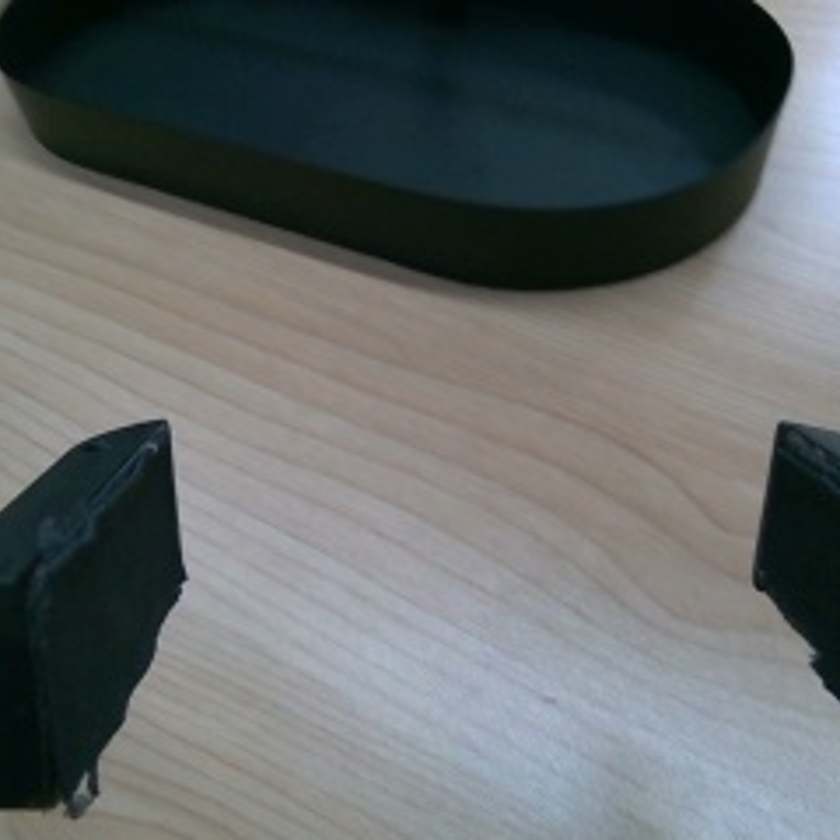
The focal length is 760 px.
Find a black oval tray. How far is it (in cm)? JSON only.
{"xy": [512, 145], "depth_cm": 26.4}
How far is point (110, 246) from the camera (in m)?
0.250
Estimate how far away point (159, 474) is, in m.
0.089
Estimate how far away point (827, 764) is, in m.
0.142
